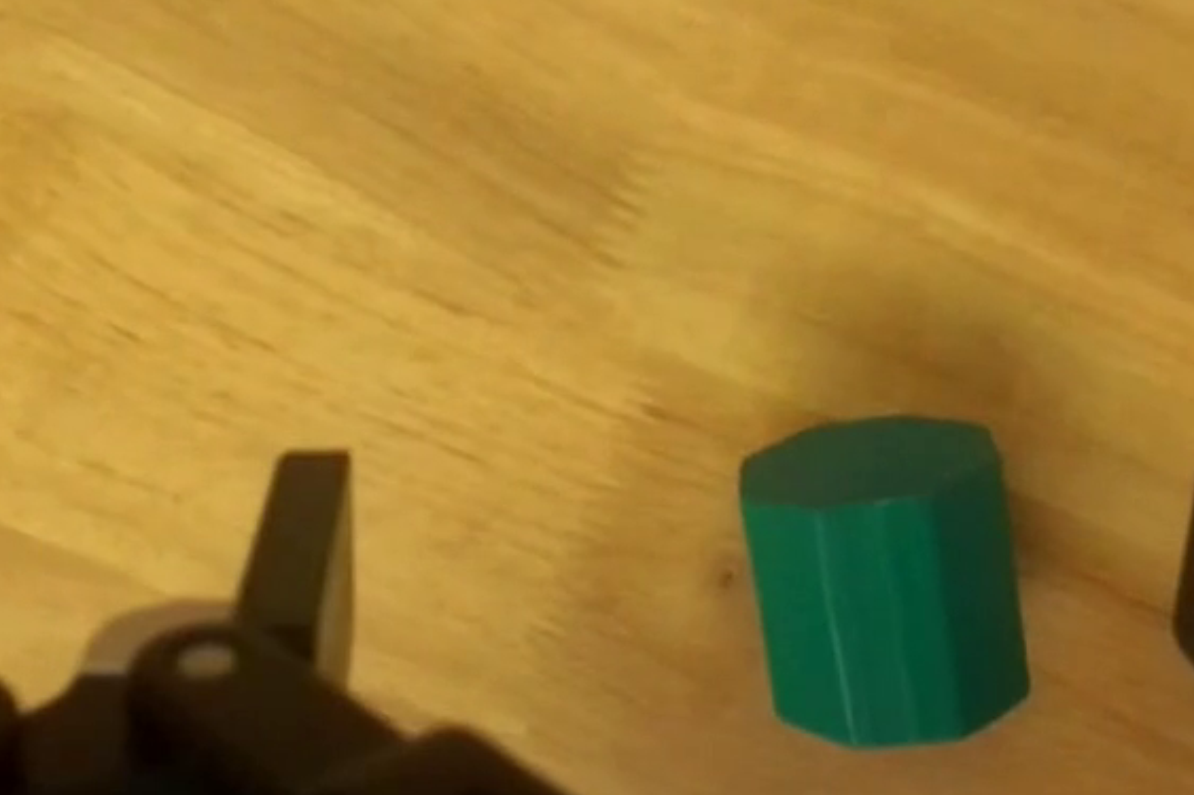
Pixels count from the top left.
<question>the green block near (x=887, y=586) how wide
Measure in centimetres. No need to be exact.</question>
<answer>4 cm</answer>
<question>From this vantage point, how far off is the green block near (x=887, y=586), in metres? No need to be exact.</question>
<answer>Its depth is about 0.22 m.</answer>
